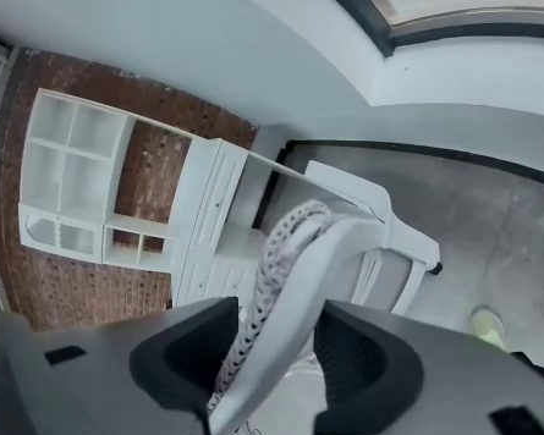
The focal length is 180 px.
[INFO] less depth (pixel (174, 262) vs pixel (328, 92)): Pixel (328, 92)
[INFO] nearest to cam (pixel (347, 51)|pixel (168, 177)): Pixel (347, 51)
[INFO] pixel (432, 153) or pixel (198, 277) in front: Pixel (432, 153)
[INFO] pixel (339, 143) z-depth: 109 cm
[INFO] spatial distance pixel (328, 92) to pixel (168, 177): 124 cm
